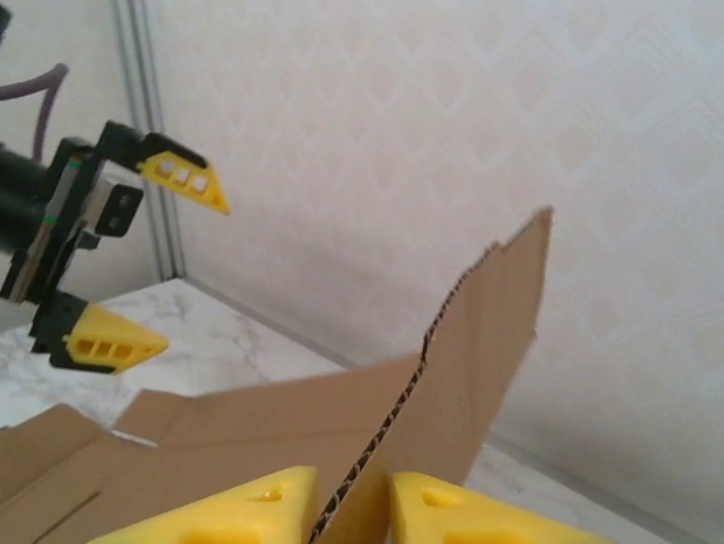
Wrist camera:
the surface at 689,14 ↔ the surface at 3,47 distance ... 67.3 cm
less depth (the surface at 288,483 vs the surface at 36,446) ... the surface at 288,483
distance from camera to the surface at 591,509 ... 35.5 cm
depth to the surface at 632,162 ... 31.2 cm
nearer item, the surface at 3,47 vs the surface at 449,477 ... the surface at 449,477
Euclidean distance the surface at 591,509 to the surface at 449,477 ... 29.5 cm
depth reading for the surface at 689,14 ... 27.3 cm
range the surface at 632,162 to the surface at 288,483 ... 30.0 cm
